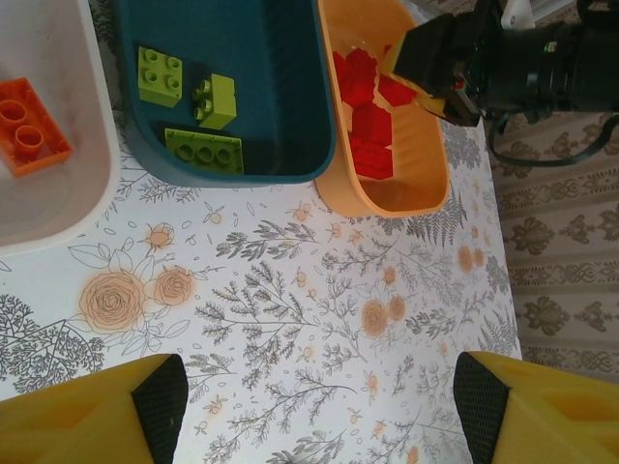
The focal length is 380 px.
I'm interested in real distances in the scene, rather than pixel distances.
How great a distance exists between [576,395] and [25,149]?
27.2cm

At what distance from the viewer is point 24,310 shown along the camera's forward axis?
0.222m

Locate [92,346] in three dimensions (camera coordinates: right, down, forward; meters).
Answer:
(-0.142, 0.074, 0.241)

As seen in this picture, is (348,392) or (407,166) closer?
(348,392)

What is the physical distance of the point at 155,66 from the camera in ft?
0.901

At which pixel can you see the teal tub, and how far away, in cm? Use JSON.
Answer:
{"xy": [290, 97], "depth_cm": 34.7}

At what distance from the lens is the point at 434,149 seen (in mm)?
435

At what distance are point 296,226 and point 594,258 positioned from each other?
20.44 inches

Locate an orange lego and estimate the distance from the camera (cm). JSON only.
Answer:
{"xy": [29, 126], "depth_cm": 21.8}

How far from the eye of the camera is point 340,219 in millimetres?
401

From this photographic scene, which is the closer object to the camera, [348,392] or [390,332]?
[348,392]

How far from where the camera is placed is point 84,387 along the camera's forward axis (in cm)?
7.3

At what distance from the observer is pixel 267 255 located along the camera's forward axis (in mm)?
336

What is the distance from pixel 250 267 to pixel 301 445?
0.163 metres

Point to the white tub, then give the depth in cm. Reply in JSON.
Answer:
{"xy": [58, 208], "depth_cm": 23.6}

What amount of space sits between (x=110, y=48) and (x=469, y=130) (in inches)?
21.18

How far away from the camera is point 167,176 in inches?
10.22

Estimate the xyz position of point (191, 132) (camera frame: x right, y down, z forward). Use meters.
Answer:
(-0.092, -0.076, 0.286)

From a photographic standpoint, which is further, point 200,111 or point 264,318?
point 264,318

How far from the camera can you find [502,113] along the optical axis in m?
0.301
